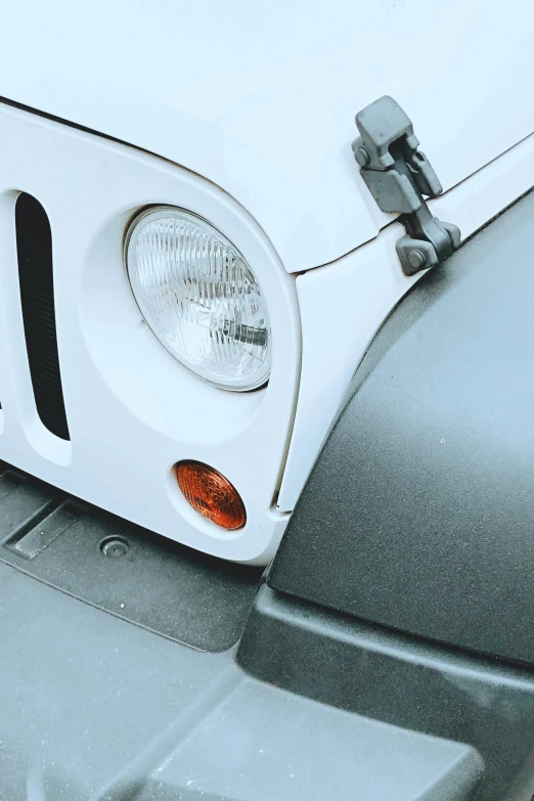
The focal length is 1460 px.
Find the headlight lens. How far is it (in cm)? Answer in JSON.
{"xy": [199, 297], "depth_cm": 122.8}
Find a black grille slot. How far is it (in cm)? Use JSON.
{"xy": [40, 312], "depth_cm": 134.4}
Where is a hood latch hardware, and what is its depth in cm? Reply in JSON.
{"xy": [403, 183], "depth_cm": 115.4}
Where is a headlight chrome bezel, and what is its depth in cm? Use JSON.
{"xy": [237, 330], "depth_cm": 121.9}
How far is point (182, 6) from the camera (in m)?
1.275
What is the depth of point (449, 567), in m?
1.130
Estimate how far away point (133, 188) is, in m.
1.183
